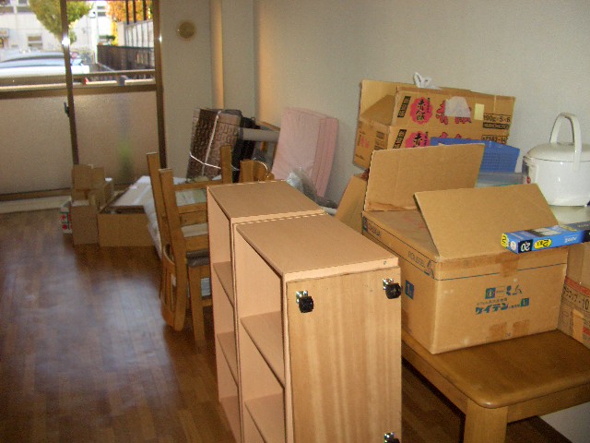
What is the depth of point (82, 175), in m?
4.358
